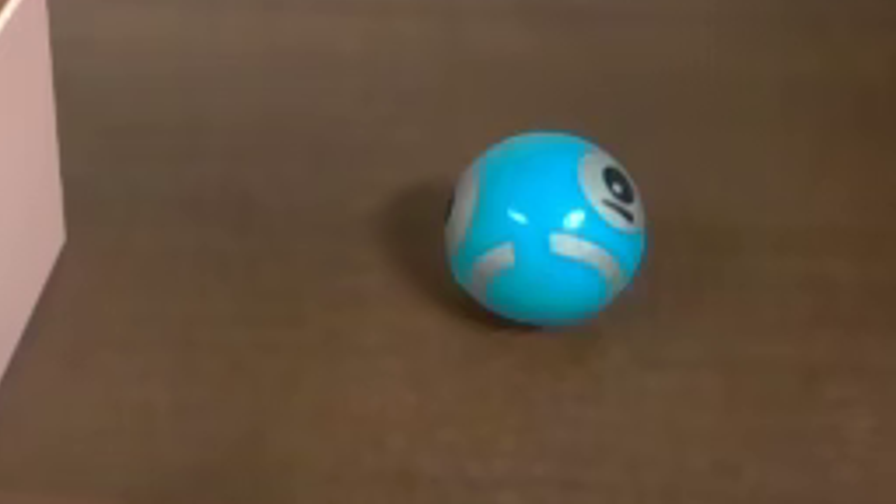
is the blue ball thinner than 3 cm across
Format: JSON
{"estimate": false}
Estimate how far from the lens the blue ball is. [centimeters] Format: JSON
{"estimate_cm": 32.7}
